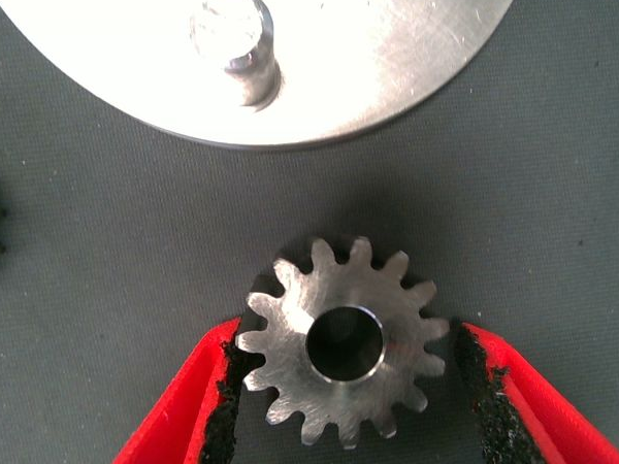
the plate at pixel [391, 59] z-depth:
95 mm
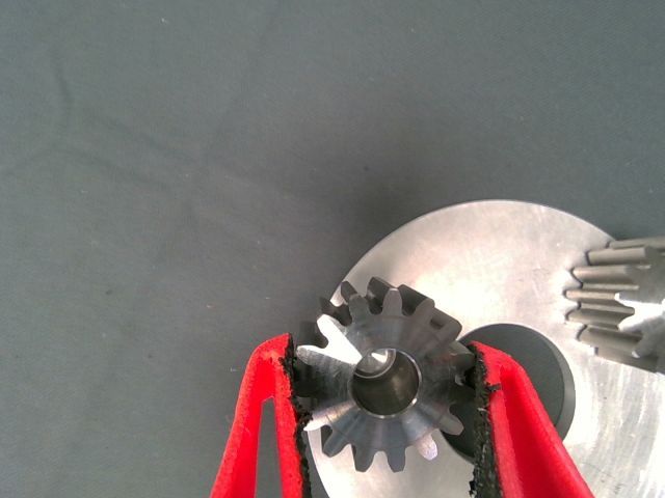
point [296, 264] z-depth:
144 mm
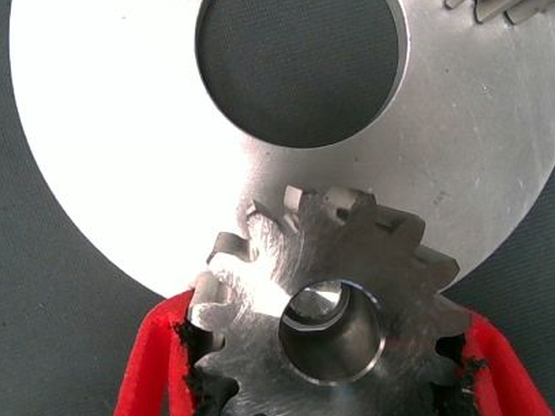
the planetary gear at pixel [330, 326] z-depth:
86 mm
